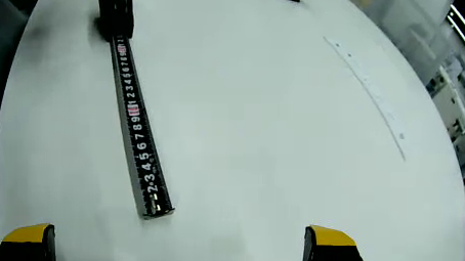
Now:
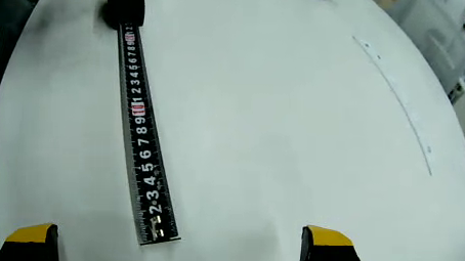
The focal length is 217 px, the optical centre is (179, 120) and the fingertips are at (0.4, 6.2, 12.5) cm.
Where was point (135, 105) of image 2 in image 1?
[131, 107]
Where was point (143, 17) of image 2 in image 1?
[133, 28]
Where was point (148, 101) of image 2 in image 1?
[141, 104]
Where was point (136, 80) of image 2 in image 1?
[130, 86]
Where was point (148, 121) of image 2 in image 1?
[142, 119]
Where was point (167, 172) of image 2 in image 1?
[161, 162]
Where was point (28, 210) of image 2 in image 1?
[30, 212]
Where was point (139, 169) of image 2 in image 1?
[138, 158]
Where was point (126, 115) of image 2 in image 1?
[124, 115]
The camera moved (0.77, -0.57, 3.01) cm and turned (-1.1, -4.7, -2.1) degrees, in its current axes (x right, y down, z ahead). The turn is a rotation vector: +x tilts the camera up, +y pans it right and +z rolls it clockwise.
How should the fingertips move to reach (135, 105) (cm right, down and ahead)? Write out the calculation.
In image 1: (131, 107)
Lens distortion: small
Without the rotation = (131, 107) rotated by (1.1, 4.7, 2.1) degrees = (150, 102)
Shift in x = 150 − 135 = 15 px
Pixels from centre = 150 − 179 = -29 px
Depth = (focal length × move right − pixels from centre × move ahead) ÷ shift = (217 × 0.77 − (-29) × 3.01) ÷ 15 = (167.09 − (-87.29)) ÷ 15 = 254.38 ÷ 15 = 17.0 cm
Right of the camera = (x − centre x) × depth ÷ focal length = (135 − 179) × 17.0 ÷ 217 = -3.4 cm
Down from the camera = (y − centre y) × depth ÷ focal length = (105 − 120) × 17.0 ÷ 217 = -1.2 cm
From the fingertips = (right, down, depth) − fingertips = (-3.4, -1.2, 17.0) − (0.4, 6.2, 12.5) = (-3.8, -7.4, 4.5) cm
Between the fingers? no
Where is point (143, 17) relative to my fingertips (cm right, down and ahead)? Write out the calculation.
In image 1: (133, 28)
Lens distortion: too large to triangulate
Depth ≈ 24.6 cm
Right of the camera ≈ -4.4 cm
Down from the camera ≈ -12.8 cm
From the fingertips = (right, down, depth) − fingertips = (-4.4, -12.8, 24.6) − (0.4, 6.2, 12.5) = (-4.8, -19.0, 12.1) cm
Between the fingers? no
